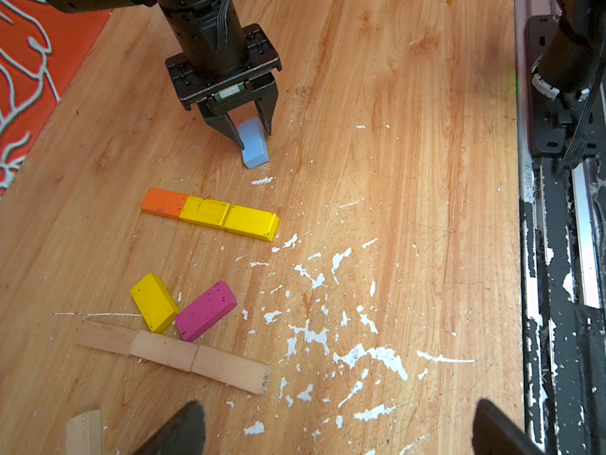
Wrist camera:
What's the lateral misalignment of the magenta block near (205,309) relative to the jaws (mm)? Leave out the unit. Positive means right.
-139
How far must the fingertips go to be at the yellow block near (154,302) (mm)? Leave out the unit.
305
What advance is still needed to bring the fingertips level with the magenta block near (205,309) (mm)? Leave out the unit.
187
